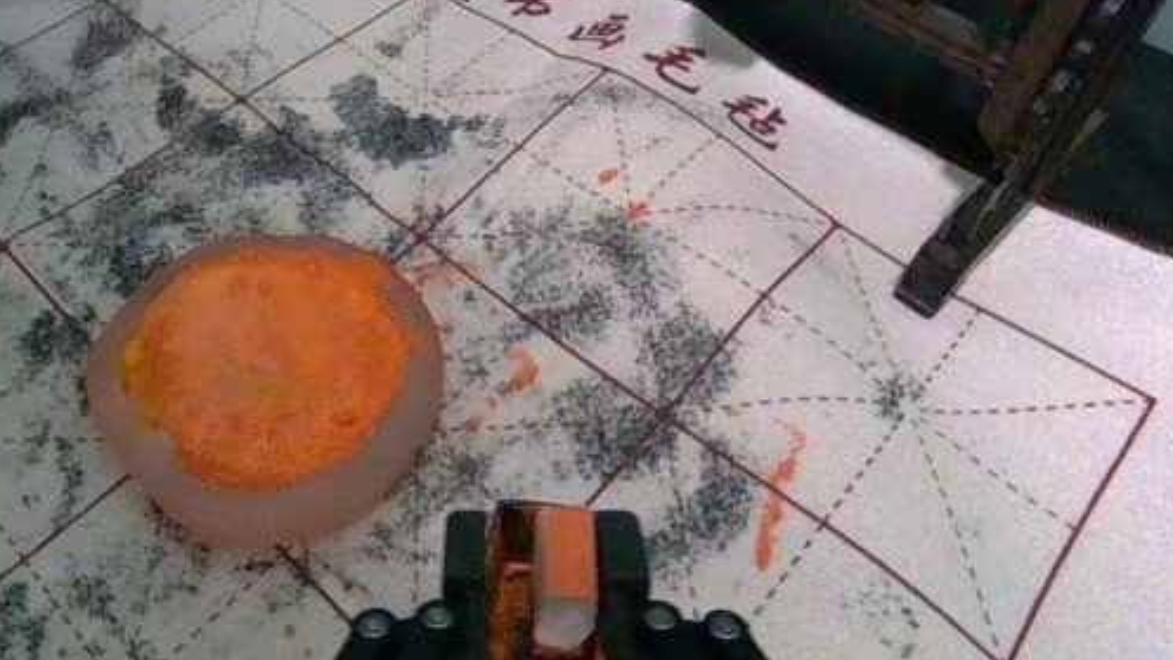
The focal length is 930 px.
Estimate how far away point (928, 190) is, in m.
0.314
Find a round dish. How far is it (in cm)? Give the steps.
Pixel: (237, 519)
Edges: (150, 491), (397, 275)
Size in the image = sqrt((397 - 150)^2 + (491 - 275)^2) = 328 px
Physical size ≈ 9.0 cm
Depth = focal length * physical size / size in the image = 930 * 9.0 / 328 = 25.5 cm
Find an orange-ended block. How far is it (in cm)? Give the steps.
Pixel: (564, 576)
Edges: (565, 507), (565, 651)
Size in the image = 651 - 507 = 144 px
Physical size ≈ 2.3 cm
Depth = focal length * physical size / size in the image = 930 * 2.3 / 144 = 14.9 cm
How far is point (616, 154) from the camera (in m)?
0.320
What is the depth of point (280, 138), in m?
0.340
